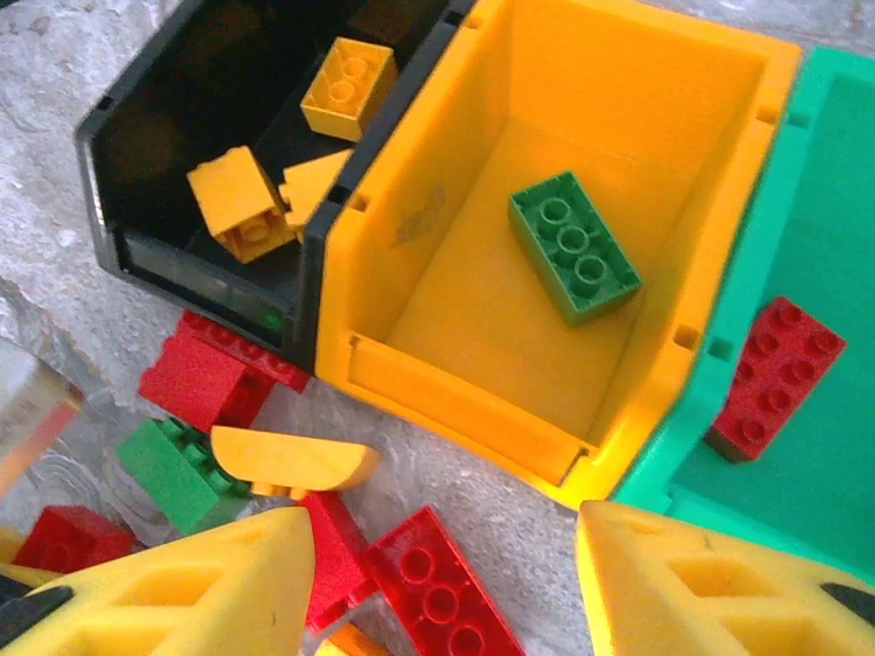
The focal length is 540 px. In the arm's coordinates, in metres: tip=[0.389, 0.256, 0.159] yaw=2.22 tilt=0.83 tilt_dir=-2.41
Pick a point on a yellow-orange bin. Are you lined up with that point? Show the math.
Yellow-orange bin: at (451, 410)
Spot straight below the gripper: (476, 537)
Error right in the image ≈ -0.007 m
Error up in the image ≈ 0.044 m
Image right, in the arm's axes = (cos(yaw), sin(yaw)) = (cos(2.22), sin(2.22)) = (-0.605, 0.797)
Image up, in the arm's axes = (-sin(yaw), cos(yaw)) = (-0.797, -0.605)
Move = error right × image right + error up × image up = -0.007 × (-0.605, 0.797) + 0.044 × (-0.797, -0.605) = (-0.031, -0.032) m
Goal = tip + move = (0.389, 0.256) + (-0.031, -0.032) = (0.358, 0.224) m
Length of the move = √((-0.031)² + (-0.032)²) = 0.045 m
Lined up (within 0.02 m)? 0.045 ≥ 0.02, so no
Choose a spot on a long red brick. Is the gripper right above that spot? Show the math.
Long red brick: at (771, 376)
Spot straight below the gripper: (476, 537)
Error right in the image ≈ 0.118 m
Error up in the image ≈ 0.056 m
Image right, in the arm's axes = (cos(yaw), sin(yaw)) = (cos(2.22), sin(2.22)) = (-0.605, 0.797)
Image up, in the arm's axes = (-sin(yaw), cos(yaw)) = (-0.797, -0.605)
Move = error right × image right + error up × image up = 0.118 × (-0.605, 0.797) + 0.056 × (-0.797, -0.605) = (-0.116, 0.060) m
Goal = tip + move = (0.389, 0.256) + (-0.116, 0.060) = (0.273, 0.316) m
Length of the move = √((-0.116)² + 0.060²) = 0.131 m
Lined up (within 0.02 m)? 0.131 ≥ 0.02, so no
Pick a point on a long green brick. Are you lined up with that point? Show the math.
Long green brick: at (574, 246)
Spot straight below the gripper: (476, 537)
Error right in the image ≈ 0.050 m
Error up in the image ≈ 0.122 m
Image right, in the arm's axes = (cos(yaw), sin(yaw)) = (cos(2.22), sin(2.22)) = (-0.605, 0.797)
Image up, in the arm's axes = (-sin(yaw), cos(yaw)) = (-0.797, -0.605)
Move = error right × image right + error up × image up = 0.050 × (-0.605, 0.797) + 0.122 × (-0.797, -0.605) = (-0.127, -0.034) m
Goal = tip + move = (0.389, 0.256) + (-0.127, -0.034) = (0.262, 0.222) m
Length of the move = √((-0.127)² + (-0.034)²) = 0.131 m
Lined up (within 0.02 m)? 0.131 ≥ 0.02, so no
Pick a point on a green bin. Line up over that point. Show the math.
Green bin: at (820, 178)
Spot straight below the gripper: (476, 537)
Error right in the image ≈ 0.152 m
Error up in the image ≈ 0.137 m
Image right, in the arm's axes = (cos(yaw), sin(yaw)) = (cos(2.22), sin(2.22)) = (-0.605, 0.797)
Image up, in the arm's axes = (-sin(yaw), cos(yaw)) = (-0.797, -0.605)
Move = error right × image right + error up × image up = 0.152 × (-0.605, 0.797) + 0.137 × (-0.797, -0.605) = (-0.201, 0.038) m
Goal = tip + move = (0.389, 0.256) + (-0.201, 0.038) = (0.188, 0.294) m
Length of the move = √((-0.201)² + 0.038²) = 0.205 m
Lined up before moving (within 0.02 m)? 0.205 ≥ 0.02, so no
